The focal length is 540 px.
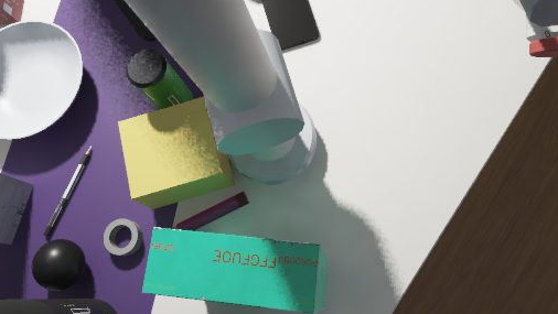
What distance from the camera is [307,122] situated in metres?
0.729

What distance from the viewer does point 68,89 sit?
2.684 feet

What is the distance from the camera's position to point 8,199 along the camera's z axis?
2.443ft

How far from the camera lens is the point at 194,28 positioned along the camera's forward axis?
1.173 ft

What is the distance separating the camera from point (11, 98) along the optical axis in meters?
0.830

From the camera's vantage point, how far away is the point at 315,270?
0.496 metres

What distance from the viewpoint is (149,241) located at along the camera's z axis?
75.1 cm

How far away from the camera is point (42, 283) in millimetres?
699
